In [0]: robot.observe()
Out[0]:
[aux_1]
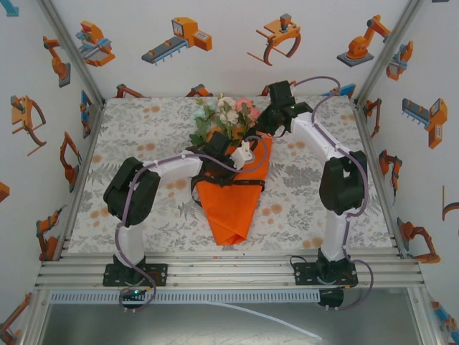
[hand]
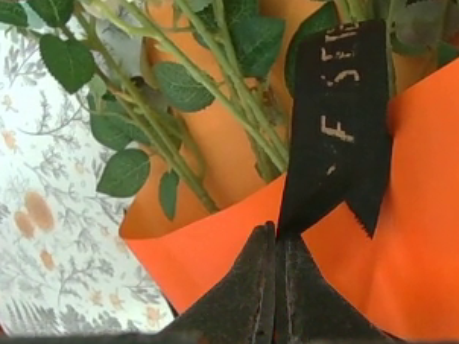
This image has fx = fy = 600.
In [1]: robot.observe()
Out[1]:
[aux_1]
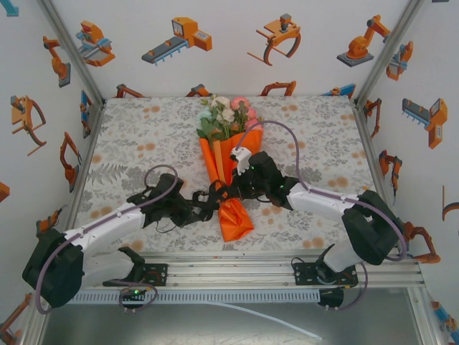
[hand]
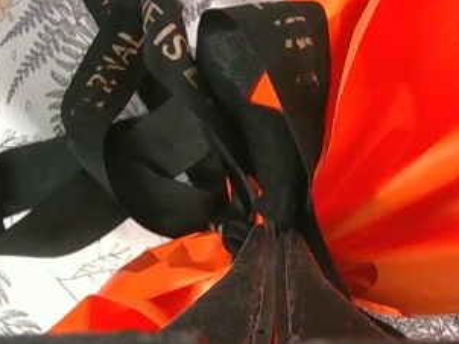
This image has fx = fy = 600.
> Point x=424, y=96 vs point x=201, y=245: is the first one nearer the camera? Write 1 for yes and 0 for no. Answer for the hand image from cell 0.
1
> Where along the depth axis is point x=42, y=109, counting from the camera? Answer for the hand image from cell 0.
0.474 metres.
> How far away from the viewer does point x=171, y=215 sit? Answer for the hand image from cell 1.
The camera is 0.205 metres from point x=171, y=215.
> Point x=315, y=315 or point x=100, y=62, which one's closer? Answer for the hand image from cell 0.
Closer: point x=315, y=315
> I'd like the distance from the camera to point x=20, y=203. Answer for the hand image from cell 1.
That's 0.231 metres.
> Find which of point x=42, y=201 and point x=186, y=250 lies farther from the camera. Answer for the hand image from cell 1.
The farther one is point x=42, y=201.
